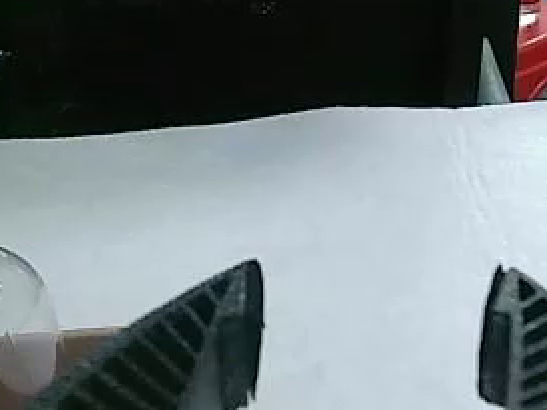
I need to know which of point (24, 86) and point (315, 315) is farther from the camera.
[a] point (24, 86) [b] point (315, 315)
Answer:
a
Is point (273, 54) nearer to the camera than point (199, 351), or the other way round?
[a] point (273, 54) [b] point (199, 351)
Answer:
b
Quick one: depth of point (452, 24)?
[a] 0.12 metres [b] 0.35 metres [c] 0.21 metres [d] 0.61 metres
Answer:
d
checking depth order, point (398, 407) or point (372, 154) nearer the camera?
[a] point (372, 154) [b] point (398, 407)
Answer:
b
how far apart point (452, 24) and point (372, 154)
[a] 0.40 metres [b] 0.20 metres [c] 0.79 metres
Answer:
b
